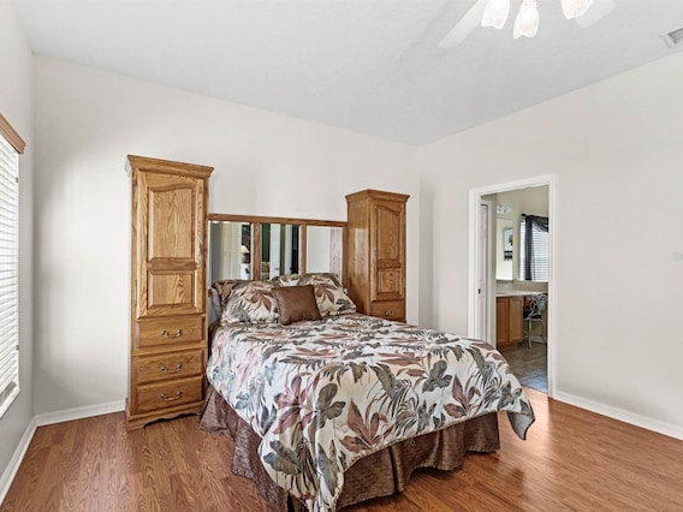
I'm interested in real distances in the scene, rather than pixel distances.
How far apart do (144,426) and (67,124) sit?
7.75 ft

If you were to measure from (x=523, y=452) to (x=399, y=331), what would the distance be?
1079mm

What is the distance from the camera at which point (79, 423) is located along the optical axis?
2.79 metres

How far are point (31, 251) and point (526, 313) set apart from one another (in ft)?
19.4

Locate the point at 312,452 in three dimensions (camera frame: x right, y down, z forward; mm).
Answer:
(-130, 862, 1663)

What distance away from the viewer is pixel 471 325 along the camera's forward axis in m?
4.34

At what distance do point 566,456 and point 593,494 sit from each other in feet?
1.36

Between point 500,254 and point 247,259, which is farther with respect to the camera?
point 500,254

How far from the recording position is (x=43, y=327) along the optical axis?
9.13 feet

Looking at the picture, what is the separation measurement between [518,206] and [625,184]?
2982 mm

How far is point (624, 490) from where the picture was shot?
6.79ft

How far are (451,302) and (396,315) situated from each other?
2.82ft

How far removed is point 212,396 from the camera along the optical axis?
109 inches

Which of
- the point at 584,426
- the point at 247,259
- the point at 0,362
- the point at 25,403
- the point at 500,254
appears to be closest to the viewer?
the point at 0,362

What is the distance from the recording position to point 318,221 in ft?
13.4

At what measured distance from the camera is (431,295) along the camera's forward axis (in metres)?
4.83

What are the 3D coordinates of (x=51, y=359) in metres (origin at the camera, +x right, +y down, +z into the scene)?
(-2.19, 0.78, 2.80)

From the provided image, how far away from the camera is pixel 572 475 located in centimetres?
221

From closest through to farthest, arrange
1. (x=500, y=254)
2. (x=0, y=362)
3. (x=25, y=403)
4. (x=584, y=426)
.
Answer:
(x=0, y=362) → (x=25, y=403) → (x=584, y=426) → (x=500, y=254)

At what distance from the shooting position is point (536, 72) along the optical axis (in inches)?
120

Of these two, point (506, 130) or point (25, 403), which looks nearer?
point (25, 403)

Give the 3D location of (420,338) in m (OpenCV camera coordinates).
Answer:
(0.52, 0.55, 2.56)
